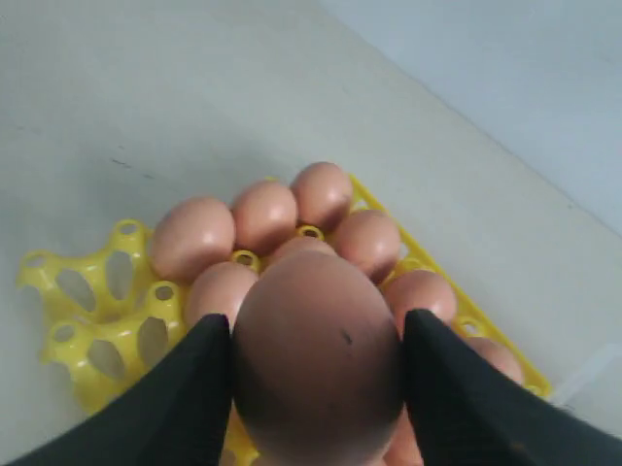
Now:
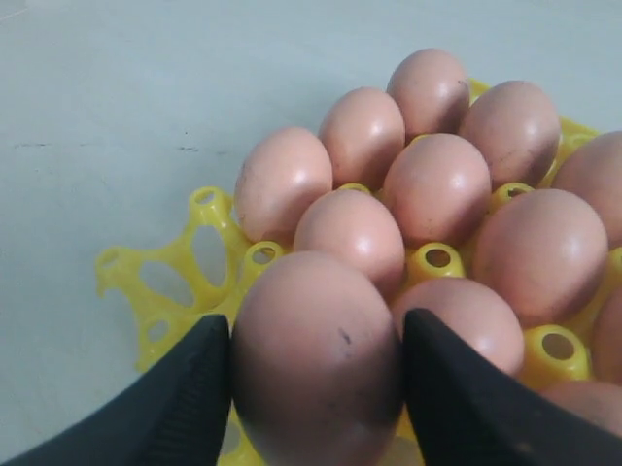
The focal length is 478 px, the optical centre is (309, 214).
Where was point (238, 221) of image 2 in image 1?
[150, 257]
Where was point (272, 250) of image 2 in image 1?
[171, 291]
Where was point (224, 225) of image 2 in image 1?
[137, 256]
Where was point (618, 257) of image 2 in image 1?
hidden
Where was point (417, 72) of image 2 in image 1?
[318, 179]
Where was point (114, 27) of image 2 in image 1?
[76, 14]
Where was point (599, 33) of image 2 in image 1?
[468, 165]
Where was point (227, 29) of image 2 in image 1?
[183, 56]
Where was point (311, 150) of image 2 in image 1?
[222, 221]
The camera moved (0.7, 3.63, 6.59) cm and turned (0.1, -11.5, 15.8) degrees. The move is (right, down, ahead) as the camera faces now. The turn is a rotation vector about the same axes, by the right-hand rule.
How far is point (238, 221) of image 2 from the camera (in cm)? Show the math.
Same point in image 1: (150, 257)
Lens distortion: small
With the camera's turn undone = (150, 257) rotated by (-0.1, 11.5, -15.8) degrees = (267, 283)
Disparity in y = 283 - 221 = 62 px
Pixels from centre = 283 - 214 = 69 px
Depth = (focal length · move down - pixels from centre · move ahead) / disparity = (478 · 3.63 - 69 · 6.59) / 62 = (1735.14 - 454.71) / 62 = 1280.43 / 62 = 20.7 cm
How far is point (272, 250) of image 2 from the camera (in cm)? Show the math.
Same point in image 1: (171, 291)
Lens distortion: small
With the camera's turn undone = (171, 291) rotated by (-0.1, 11.5, -15.8) degrees = (294, 310)
Disparity in y = 310 - 250 = 60 px
Pixels from centre = 310 - 214 = 96 px
Depth = (focal length · move down - pixels from centre · move ahead) / disparity = (478 · 3.63 - 96 · 6.59) / 60 = (1735.14 - 632.64) / 60 = 1102.5 / 60 = 18.4 cm
